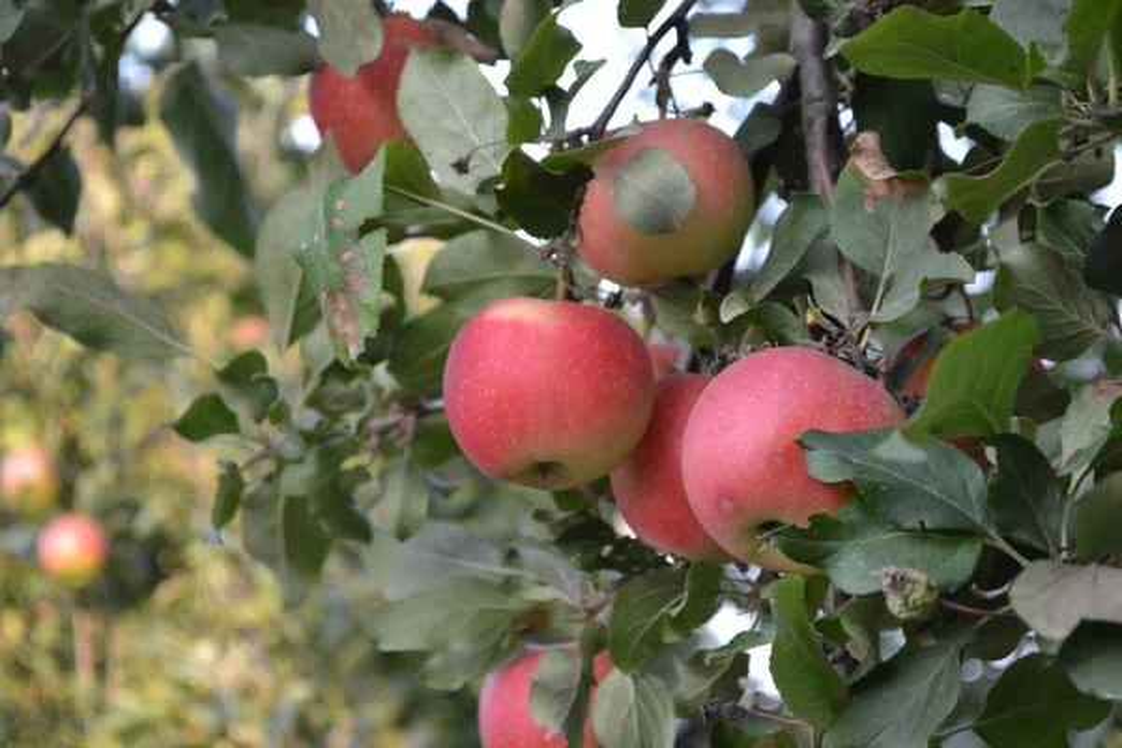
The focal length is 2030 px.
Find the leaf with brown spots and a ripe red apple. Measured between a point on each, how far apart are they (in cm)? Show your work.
Leaf with brown spots: at (348, 260), depth ≈ 74.9 cm
Ripe red apple: at (767, 449), depth ≈ 72.0 cm
Offset in the image plane ≈ 16.6 cm
Depth offset = 74.9 - 72.0 = 2.9 cm
Distance = √(offset in the image plane² + depth offset²) = √(16.6² + 2.9²) = 16.9 cm
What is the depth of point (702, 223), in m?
0.846
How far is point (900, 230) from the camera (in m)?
0.750
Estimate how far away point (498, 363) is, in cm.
81.1
